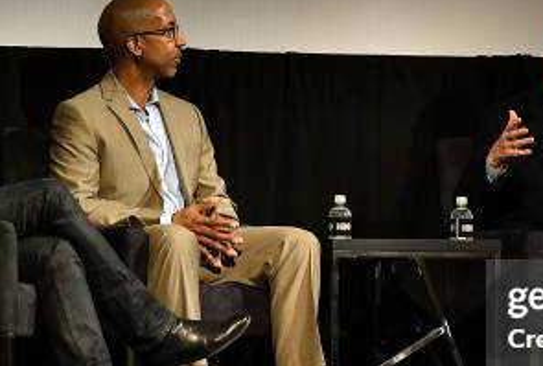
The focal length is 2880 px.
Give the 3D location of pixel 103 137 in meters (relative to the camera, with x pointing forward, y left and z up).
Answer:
(8.37, 0.48, 0.13)

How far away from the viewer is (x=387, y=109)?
969 centimetres

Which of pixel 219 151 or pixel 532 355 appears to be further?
pixel 219 151

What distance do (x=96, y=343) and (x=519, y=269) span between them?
1467 millimetres

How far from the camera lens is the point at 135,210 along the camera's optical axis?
26.9 feet

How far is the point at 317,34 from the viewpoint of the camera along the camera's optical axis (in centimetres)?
988

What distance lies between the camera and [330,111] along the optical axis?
9617 millimetres

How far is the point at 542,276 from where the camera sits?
26.7 ft

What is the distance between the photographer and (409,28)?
10.0m

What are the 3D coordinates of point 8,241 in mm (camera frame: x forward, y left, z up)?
(7141, 649, -145)

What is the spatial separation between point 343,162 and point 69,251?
240 cm

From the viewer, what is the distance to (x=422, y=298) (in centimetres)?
861

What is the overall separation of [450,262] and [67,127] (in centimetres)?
119

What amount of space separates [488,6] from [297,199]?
1088 millimetres

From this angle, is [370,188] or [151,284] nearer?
[151,284]

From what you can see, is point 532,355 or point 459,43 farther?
point 459,43

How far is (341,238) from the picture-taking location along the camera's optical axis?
788cm

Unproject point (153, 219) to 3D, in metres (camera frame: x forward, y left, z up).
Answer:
(8.30, 0.34, -0.11)

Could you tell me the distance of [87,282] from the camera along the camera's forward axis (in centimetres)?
747

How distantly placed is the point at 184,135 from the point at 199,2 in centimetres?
107

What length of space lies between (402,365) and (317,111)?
986 mm
